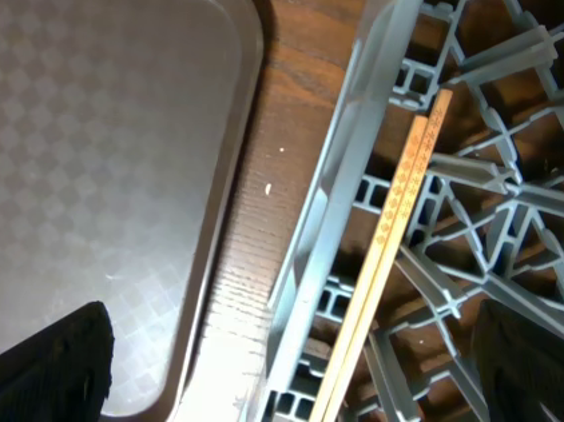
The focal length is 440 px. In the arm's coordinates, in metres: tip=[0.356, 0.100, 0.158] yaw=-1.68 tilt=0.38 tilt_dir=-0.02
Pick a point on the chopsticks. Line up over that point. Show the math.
Chopsticks: at (396, 230)
Where the gripper would land: (292, 239)
Gap right in the image ≈ 0.056 m
Gap up in the image ≈ 0.001 m
Image right, in the arm's axes = (cos(yaw), sin(yaw)) = (cos(-1.68), sin(-1.68)) = (-0.109, -0.994)
Image up, in the arm's axes = (-sin(yaw), cos(yaw)) = (0.994, -0.109)
Move = gap right * image right + gap up * image up = 0.056 * (-0.109, -0.994) + 0.001 * (0.994, -0.109) = (-0.005, -0.056) m
New position = tip + move = (0.356, 0.100) + (-0.005, -0.056) = (0.351, 0.044) m
Length of the move = sqrt((-0.005)^2 + (-0.056)^2) = 0.056 m
Lined up before moving (within 0.02 m)? 0.056 >= 0.02, so no
